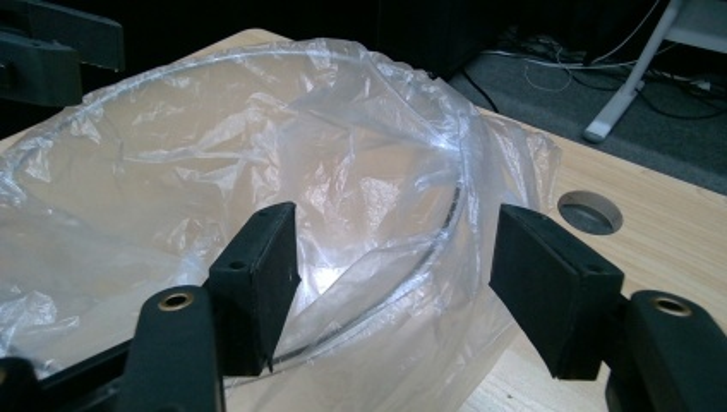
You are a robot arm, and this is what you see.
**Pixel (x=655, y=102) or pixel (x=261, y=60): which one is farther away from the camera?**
Pixel (x=655, y=102).

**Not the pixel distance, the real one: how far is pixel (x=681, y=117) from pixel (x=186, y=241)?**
1.81 m.

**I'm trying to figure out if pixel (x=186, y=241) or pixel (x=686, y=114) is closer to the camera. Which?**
Pixel (x=186, y=241).

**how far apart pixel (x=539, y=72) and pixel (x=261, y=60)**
1.80 m.

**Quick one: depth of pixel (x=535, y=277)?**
0.08 m.

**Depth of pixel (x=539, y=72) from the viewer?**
1.67 m.

